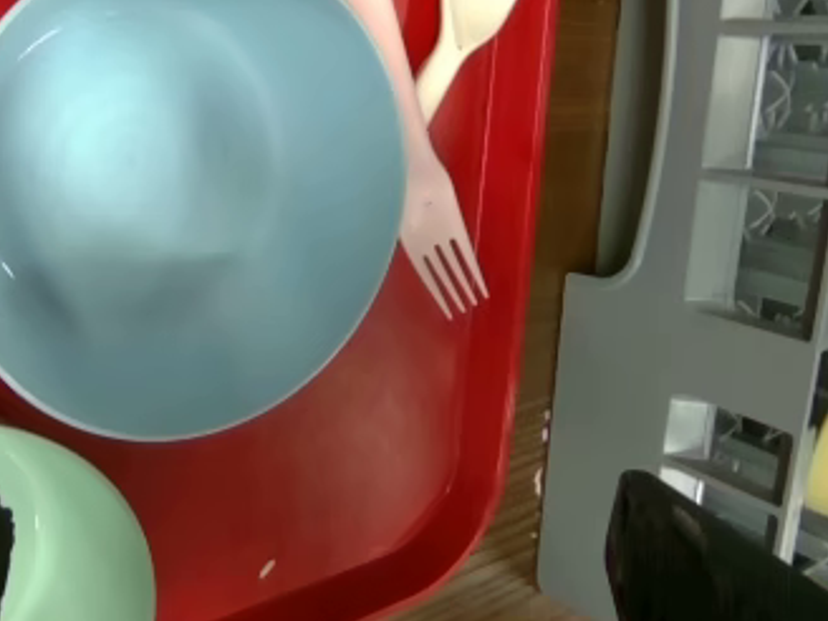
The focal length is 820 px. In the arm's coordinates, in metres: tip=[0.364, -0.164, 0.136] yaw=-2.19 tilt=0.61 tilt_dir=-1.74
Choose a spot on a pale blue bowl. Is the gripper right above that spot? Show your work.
Pale blue bowl: pixel (172, 183)
Where the gripper would land: (12, 257)
Gap right in the image ≈ 0.046 m
Gap up in the image ≈ 0.017 m
Image right, in the arm's axes = (cos(yaw), sin(yaw)) = (cos(-2.19), sin(-2.19)) = (-0.580, -0.814)
Image up, in the arm's axes = (-sin(yaw), cos(yaw)) = (0.814, -0.580)
Move = gap right · image right + gap up · image up = 0.046 · (-0.580, -0.814) + 0.017 · (0.814, -0.580) = (-0.013, -0.047) m
Target = tip + move = (0.364, -0.164) + (-0.013, -0.047) = (0.351, -0.211) m
Distance to move = √((-0.013)² + (-0.047)²) = 0.049 m
Lined up (within 0.02 m)? 0.049 ≥ 0.02, so no
